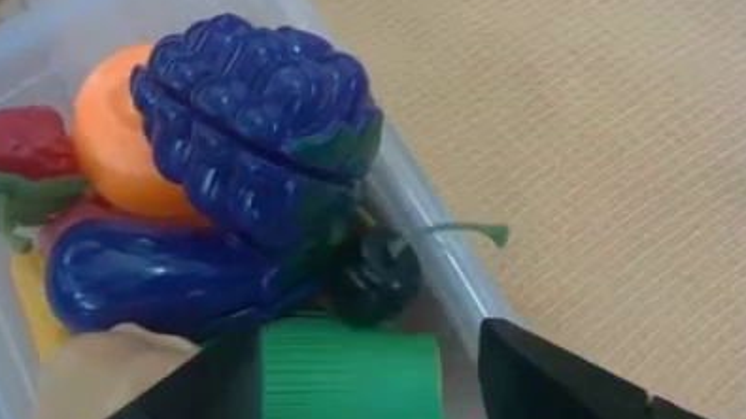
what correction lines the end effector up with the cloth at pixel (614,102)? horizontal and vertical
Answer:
Move 0.075 meters to the right and 0.031 meters up.
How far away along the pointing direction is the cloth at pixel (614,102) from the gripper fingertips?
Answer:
About 0.081 meters along the axis.
